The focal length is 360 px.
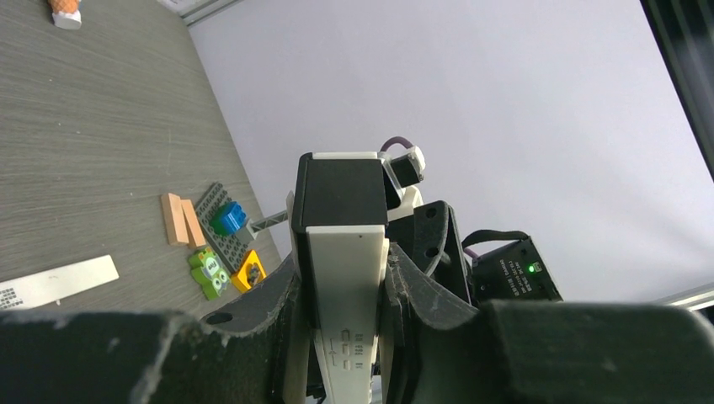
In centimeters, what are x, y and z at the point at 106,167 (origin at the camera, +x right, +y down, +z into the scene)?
(-31.1, -4.5, 44.7)

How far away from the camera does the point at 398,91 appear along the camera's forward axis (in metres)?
0.822

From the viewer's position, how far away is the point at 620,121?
0.772 metres

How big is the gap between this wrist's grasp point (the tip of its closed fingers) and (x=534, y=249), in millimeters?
188

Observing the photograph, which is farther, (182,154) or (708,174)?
(708,174)

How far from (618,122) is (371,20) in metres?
0.581

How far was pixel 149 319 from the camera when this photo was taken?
1.32 inches

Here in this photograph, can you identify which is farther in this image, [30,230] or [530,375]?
[30,230]

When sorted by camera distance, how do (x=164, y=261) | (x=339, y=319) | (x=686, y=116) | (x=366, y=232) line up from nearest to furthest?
(x=366, y=232) → (x=339, y=319) → (x=164, y=261) → (x=686, y=116)

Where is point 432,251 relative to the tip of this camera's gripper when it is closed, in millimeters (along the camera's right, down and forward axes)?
(48, 11, 70)

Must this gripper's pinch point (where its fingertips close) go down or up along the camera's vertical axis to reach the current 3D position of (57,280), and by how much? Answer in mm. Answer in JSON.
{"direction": "down", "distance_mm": 54}

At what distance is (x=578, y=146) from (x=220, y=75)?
32.77 inches

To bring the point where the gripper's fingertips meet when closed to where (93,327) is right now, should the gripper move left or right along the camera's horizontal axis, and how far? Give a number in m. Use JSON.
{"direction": "left", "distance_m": 0.021}

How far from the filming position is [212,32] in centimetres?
86.2

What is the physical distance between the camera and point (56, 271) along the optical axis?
337 millimetres

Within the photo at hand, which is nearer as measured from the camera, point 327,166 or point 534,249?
point 327,166

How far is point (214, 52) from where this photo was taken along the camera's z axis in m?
0.864

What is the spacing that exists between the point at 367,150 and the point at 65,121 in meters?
0.557

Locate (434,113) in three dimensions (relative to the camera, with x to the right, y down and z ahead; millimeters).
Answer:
(175, -202, 816)

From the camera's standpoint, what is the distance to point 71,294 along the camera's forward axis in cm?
34.3

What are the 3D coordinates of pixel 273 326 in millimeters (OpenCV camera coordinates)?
(-15, 22, 65)

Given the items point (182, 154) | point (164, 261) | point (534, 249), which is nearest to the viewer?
point (534, 249)

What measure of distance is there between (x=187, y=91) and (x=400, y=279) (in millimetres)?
752

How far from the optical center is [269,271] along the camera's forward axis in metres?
0.762

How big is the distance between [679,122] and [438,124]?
502 mm

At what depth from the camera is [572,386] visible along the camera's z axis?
31 millimetres

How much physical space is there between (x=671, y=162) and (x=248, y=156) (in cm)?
93.5
